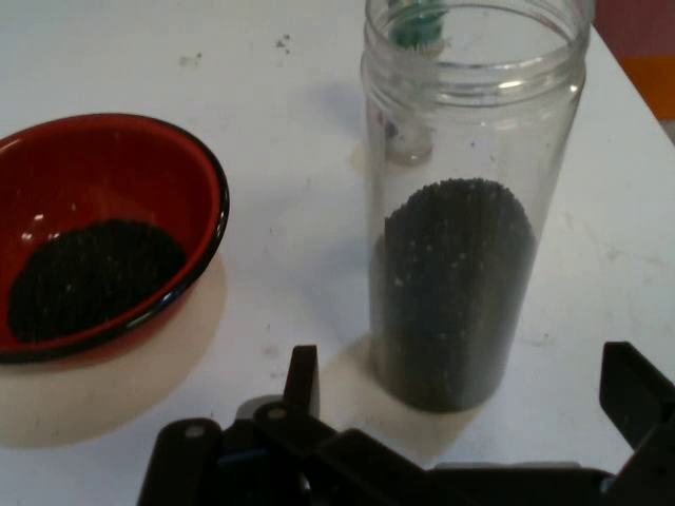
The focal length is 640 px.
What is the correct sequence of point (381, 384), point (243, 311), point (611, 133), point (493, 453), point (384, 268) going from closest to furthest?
point (384, 268)
point (493, 453)
point (381, 384)
point (243, 311)
point (611, 133)

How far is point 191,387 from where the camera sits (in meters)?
0.31

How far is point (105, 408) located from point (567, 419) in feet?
0.70

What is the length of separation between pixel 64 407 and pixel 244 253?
4.72 inches

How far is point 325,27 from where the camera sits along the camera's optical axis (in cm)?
50.9

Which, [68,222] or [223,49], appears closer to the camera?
[68,222]

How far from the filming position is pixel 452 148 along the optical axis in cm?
18.3

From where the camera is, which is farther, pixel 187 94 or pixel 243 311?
pixel 187 94

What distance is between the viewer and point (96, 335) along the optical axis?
25.9 cm

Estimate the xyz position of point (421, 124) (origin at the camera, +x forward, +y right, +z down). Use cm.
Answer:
(18.0, 2.4, -3.6)

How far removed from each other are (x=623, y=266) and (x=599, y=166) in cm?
7.8

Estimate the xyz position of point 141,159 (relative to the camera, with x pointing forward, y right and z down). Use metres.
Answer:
(0.356, -0.109, -0.052)

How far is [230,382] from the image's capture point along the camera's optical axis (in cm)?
30.9

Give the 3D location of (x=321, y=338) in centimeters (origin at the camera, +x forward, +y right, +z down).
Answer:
(32.1, -0.8, 4.4)

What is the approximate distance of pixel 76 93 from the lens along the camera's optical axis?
47.4 cm

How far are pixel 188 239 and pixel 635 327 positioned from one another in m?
0.23

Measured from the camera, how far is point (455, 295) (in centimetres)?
22.8

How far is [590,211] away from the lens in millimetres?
364

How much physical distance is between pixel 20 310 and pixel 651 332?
0.32 m

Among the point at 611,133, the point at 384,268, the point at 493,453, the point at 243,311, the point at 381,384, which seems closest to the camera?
the point at 384,268

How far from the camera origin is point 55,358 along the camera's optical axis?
256 millimetres

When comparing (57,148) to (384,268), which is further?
(57,148)

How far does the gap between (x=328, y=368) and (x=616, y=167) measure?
21.6 cm
